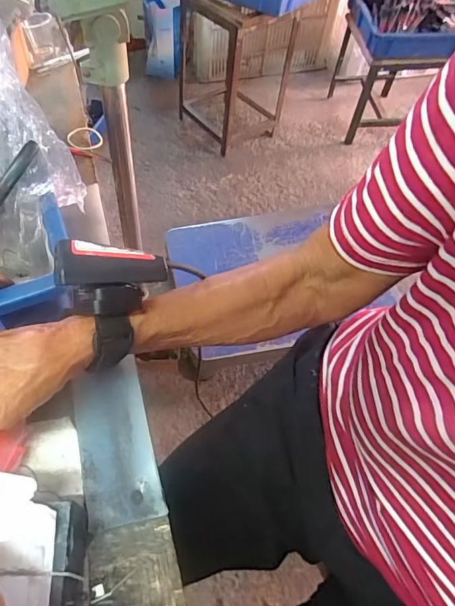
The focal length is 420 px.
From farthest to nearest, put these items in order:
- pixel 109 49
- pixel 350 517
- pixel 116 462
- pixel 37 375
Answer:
pixel 109 49 → pixel 350 517 → pixel 116 462 → pixel 37 375

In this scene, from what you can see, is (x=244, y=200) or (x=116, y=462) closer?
(x=116, y=462)

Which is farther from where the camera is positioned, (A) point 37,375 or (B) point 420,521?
(B) point 420,521

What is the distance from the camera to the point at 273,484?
1.371ft

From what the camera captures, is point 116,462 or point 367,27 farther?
point 367,27

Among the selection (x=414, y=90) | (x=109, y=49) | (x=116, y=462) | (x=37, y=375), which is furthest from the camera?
(x=414, y=90)

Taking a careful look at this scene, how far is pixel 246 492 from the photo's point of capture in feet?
1.416

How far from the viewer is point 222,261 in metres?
1.085

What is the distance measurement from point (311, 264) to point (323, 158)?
129.0cm

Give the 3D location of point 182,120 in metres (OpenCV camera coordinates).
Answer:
(-0.194, -0.727, 1.608)

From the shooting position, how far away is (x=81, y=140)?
19.81 inches

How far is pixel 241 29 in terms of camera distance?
111.7cm

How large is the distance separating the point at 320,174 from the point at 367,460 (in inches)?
49.71

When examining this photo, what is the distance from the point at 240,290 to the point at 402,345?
0.352ft

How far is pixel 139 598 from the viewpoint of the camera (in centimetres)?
26.1

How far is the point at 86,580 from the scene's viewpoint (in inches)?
10.20

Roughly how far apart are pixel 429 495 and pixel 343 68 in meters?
1.683

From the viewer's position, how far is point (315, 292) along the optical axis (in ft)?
1.121

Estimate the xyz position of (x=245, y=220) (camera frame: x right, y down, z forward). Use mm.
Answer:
(30, -229, 1153)

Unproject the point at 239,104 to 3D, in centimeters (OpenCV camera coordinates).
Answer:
(2.6, -77.2, 160.6)

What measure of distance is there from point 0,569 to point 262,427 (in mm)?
259

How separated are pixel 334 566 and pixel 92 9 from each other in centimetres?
56.8

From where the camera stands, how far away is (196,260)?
1.085 metres
